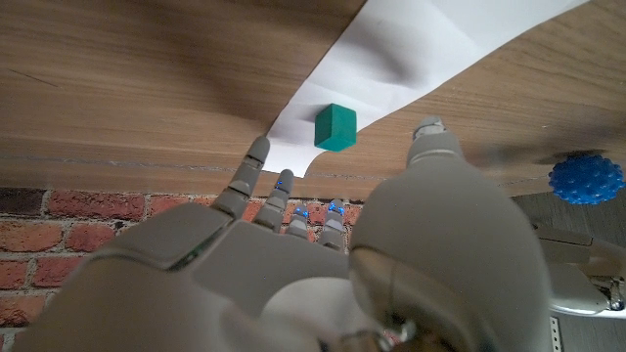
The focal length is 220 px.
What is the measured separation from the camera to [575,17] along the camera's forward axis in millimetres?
104

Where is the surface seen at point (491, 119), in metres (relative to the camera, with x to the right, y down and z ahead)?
(0.159, -0.054, 0.198)

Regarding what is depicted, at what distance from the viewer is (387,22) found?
106 millimetres

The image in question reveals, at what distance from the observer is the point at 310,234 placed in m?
0.630

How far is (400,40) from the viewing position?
0.115 meters

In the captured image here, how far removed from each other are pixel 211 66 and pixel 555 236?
392 millimetres

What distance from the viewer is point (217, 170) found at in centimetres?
35.3

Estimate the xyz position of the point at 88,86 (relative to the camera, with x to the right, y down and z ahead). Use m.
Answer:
(-0.157, -0.062, 0.150)

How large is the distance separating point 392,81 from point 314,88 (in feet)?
0.175

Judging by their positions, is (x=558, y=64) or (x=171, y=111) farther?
(x=171, y=111)

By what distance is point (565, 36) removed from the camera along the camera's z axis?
0.114m

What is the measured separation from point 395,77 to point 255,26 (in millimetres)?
90

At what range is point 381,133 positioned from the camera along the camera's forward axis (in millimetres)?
222

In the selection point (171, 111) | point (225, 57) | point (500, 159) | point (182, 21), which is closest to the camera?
point (182, 21)

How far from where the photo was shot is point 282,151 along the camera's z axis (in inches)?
10.44

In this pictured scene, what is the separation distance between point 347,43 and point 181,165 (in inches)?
12.07

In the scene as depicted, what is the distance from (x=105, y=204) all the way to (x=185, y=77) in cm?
56.4

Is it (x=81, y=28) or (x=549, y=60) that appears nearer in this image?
(x=81, y=28)

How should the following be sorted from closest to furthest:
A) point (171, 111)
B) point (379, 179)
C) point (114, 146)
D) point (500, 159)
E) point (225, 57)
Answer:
point (225, 57) → point (171, 111) → point (114, 146) → point (500, 159) → point (379, 179)

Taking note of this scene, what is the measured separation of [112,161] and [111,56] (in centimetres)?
25.0

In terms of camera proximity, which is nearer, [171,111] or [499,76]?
[499,76]

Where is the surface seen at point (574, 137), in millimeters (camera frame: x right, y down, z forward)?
(283, -47, 238)

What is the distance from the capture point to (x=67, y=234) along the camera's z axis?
48.5 cm
